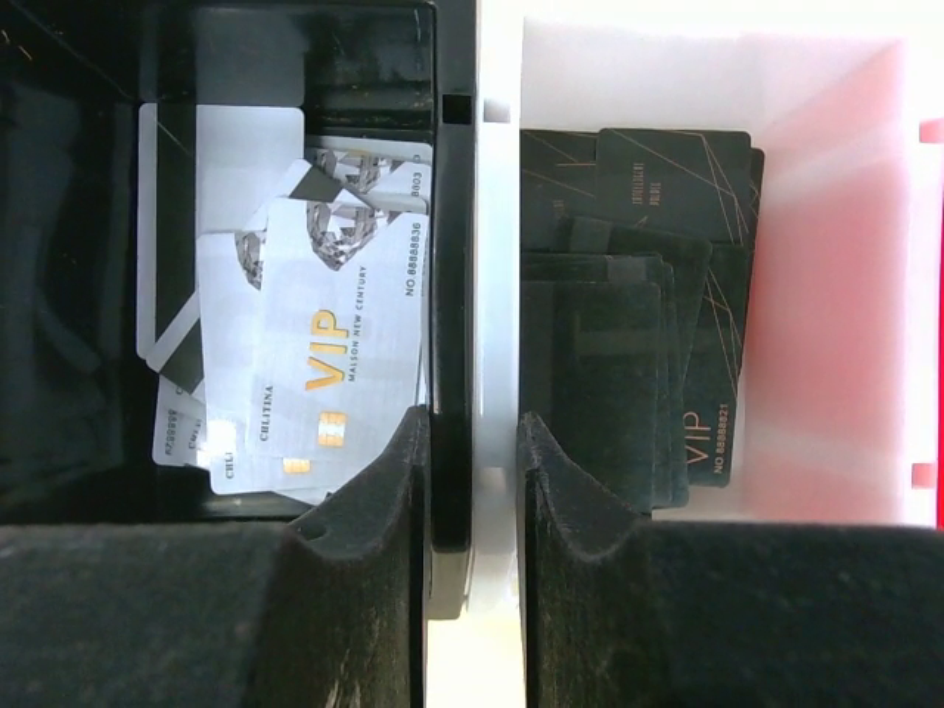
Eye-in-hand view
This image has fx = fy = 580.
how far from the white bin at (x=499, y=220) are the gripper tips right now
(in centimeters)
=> 5.1 centimeters
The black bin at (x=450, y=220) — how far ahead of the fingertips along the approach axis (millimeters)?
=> 32 millimeters
